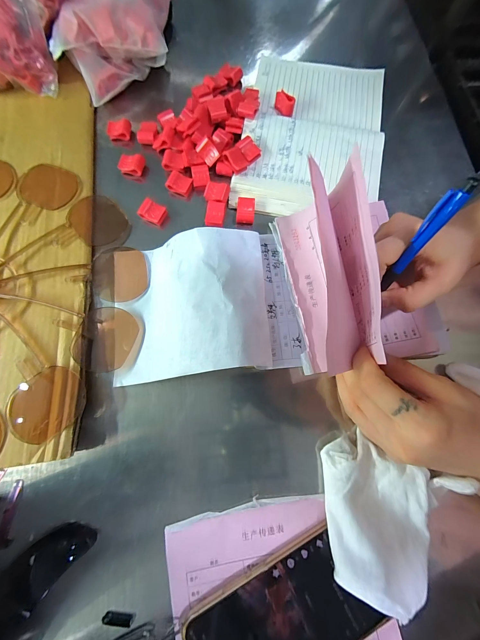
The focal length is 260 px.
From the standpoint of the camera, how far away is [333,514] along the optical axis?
208mm

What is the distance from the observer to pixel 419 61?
658 mm

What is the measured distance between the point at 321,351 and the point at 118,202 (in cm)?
28.4

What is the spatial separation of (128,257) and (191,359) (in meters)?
0.144

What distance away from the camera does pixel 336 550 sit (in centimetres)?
19.6

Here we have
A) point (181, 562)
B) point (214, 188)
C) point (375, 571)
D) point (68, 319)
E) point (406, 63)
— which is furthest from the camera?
point (406, 63)

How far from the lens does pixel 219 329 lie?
0.738 ft

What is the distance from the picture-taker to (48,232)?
27.7 cm

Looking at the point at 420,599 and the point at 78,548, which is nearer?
the point at 420,599

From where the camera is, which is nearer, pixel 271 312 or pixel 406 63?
pixel 271 312

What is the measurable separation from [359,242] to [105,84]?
0.362 m

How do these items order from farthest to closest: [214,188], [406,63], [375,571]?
[406,63]
[214,188]
[375,571]

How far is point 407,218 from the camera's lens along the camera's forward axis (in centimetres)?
22.5

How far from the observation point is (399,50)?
0.656 meters

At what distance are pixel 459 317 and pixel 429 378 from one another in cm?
24.3

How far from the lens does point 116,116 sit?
344 mm

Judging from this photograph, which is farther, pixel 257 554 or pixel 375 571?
pixel 257 554

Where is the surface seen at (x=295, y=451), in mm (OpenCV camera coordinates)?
(146, 348, 676)

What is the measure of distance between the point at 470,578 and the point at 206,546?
0.247m

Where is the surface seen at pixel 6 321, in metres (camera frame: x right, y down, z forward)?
(-0.225, 0.002, 0.247)

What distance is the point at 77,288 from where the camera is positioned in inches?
10.45

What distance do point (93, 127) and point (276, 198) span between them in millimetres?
241

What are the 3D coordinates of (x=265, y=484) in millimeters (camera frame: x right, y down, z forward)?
(61, 398, 621)
